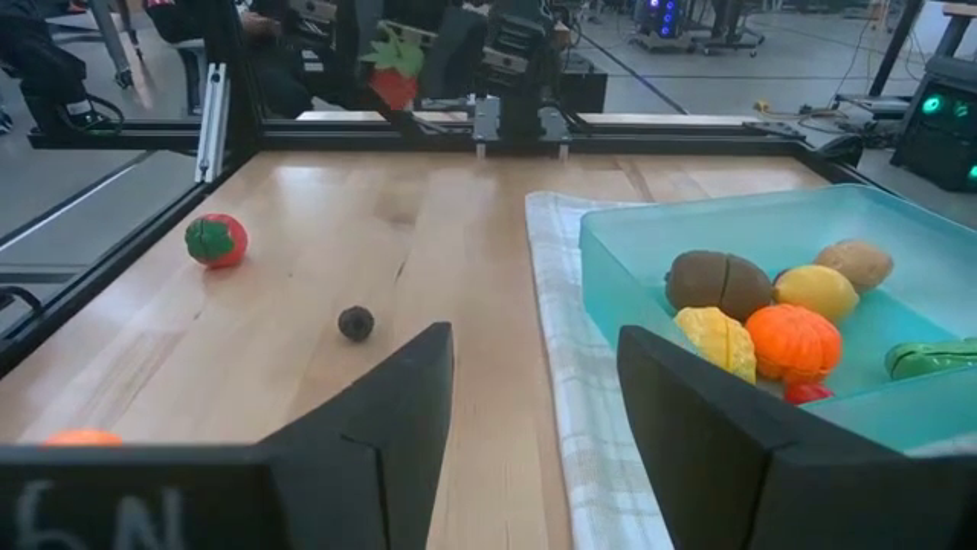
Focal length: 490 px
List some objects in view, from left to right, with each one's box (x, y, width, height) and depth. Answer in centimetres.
1. red green toy tomato: [185, 214, 64, 55], 38.8 cm
2. small black ball: [337, 306, 37, 36], 32.7 cm
3. white checkered cloth: [525, 192, 147, 358], 22.8 cm
4. teal plastic bin: [580, 185, 397, 266], 35.7 cm
5. brown toy potato: [666, 251, 106, 71], 31.7 cm
6. yellow toy lemon: [675, 307, 81, 76], 26.8 cm
7. orange toy pumpkin: [746, 304, 95, 81], 28.3 cm
8. yellow toy lemon: [774, 264, 85, 60], 32.1 cm
9. red green toy tomato: [783, 383, 51, 22], 27.4 cm
10. brown toy potato: [814, 240, 79, 53], 35.4 cm
11. green toy cucumber: [885, 338, 92, 42], 27.8 cm

